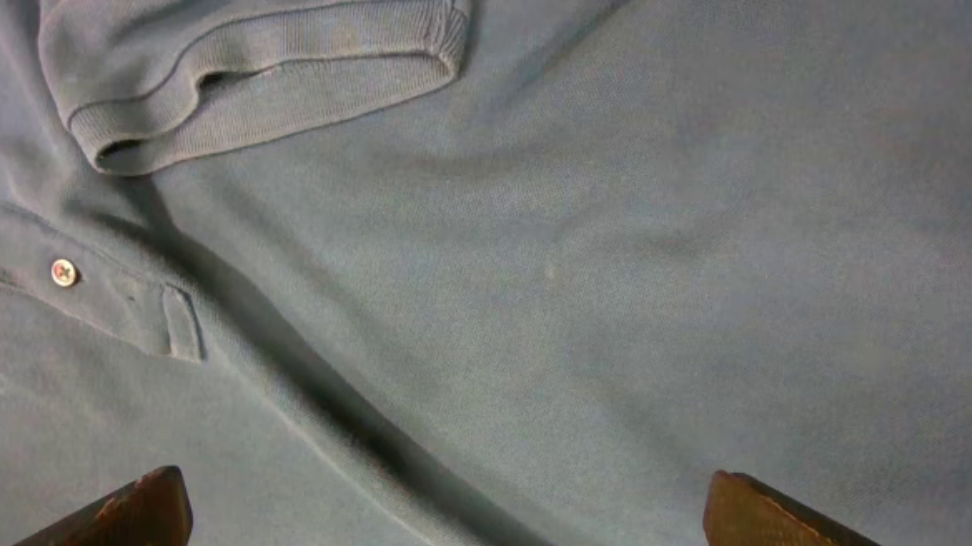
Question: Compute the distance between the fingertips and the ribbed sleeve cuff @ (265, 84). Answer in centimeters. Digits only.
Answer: 19.1

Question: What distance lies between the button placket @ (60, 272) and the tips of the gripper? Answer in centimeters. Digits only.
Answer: 23.0

